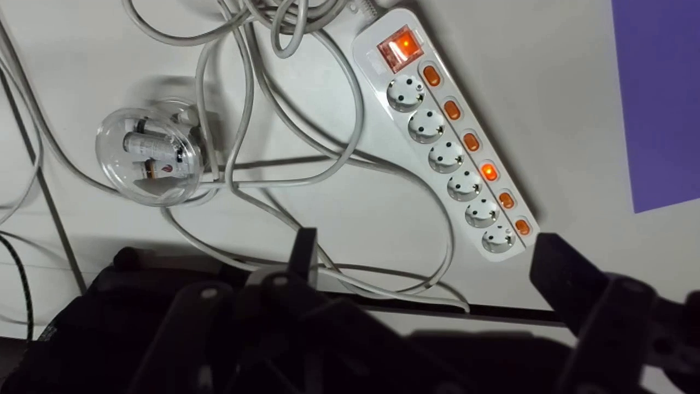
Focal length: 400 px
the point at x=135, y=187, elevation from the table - 5.4cm
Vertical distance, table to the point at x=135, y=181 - 5.3cm
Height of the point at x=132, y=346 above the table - 12.8cm
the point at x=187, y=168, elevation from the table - 5.5cm
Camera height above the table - 46.0cm
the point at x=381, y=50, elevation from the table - 3.9cm
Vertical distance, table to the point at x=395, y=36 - 3.8cm
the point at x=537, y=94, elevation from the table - 0.0cm
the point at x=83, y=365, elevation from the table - 15.0cm
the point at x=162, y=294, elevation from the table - 6.2cm
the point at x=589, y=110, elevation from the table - 0.0cm
